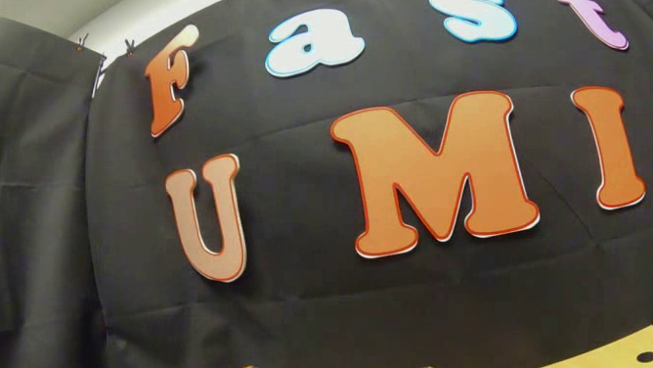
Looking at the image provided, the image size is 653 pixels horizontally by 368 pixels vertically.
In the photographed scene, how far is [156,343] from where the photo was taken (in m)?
0.706

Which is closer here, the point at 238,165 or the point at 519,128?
the point at 519,128

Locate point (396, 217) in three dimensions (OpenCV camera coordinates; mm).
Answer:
(135, 72, 590)

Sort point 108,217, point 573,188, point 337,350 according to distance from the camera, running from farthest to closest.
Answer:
point 108,217 → point 337,350 → point 573,188

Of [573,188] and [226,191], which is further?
[226,191]

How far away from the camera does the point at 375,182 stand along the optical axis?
0.603 meters

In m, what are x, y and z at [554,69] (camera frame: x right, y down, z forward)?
(0.479, -0.313, 0.506)

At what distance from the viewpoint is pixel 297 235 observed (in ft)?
2.124

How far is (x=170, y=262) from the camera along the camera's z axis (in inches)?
29.16

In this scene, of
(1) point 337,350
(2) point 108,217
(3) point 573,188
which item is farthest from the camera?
(2) point 108,217

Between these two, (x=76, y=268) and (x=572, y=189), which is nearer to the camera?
(x=572, y=189)

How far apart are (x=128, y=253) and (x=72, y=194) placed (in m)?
0.301

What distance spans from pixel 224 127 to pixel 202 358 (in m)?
0.711

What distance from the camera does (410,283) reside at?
0.584 metres

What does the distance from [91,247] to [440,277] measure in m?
0.978

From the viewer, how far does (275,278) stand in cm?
65.7

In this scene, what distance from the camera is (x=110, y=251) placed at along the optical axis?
29.45 inches

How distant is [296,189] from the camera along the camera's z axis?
2.152ft

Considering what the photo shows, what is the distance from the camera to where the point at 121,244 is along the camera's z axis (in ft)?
2.463

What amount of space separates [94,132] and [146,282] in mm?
578

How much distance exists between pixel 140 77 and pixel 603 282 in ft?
4.534

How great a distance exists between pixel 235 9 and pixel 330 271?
0.909m

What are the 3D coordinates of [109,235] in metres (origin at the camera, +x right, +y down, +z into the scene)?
(-0.642, 0.137, 0.755)
